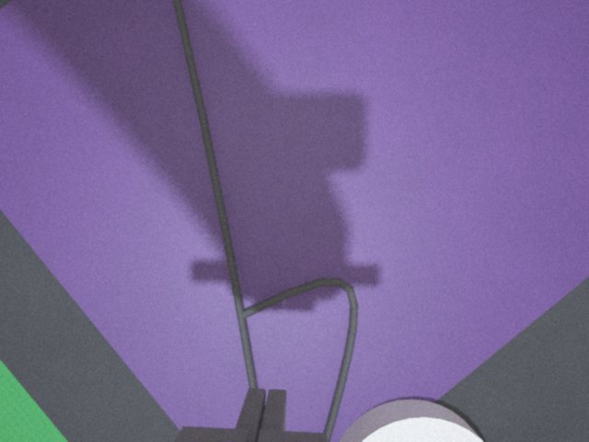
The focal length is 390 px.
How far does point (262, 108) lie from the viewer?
10.13 inches

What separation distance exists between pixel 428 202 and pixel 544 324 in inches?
4.52

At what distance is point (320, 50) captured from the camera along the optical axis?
258 mm

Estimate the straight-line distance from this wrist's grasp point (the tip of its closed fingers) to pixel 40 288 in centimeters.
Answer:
20.0

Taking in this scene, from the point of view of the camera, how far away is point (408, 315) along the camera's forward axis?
10.21 inches

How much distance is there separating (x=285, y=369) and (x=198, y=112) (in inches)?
7.04

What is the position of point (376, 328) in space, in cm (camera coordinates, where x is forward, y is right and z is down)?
(25.9, 5.5, 7.2)

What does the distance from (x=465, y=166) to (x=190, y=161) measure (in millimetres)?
184

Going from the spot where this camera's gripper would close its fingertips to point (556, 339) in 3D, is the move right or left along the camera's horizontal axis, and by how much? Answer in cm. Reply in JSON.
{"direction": "right", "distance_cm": 18.7}

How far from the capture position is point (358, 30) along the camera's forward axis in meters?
0.259

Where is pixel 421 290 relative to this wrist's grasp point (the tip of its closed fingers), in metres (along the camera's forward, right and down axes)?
(0.126, 0.095, -0.020)

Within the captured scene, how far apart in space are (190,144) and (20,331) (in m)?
0.167

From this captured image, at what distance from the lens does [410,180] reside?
259 mm

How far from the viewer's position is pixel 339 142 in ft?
0.848

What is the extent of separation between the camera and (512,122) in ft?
0.856

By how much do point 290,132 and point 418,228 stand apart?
10.7 centimetres

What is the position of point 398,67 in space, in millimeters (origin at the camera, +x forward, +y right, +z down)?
(259, 70, -103)

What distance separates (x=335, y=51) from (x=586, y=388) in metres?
0.284

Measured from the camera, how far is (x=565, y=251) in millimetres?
262

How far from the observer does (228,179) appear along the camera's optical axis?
0.257 meters

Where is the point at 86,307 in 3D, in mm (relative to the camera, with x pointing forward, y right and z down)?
(255, -137, 57)
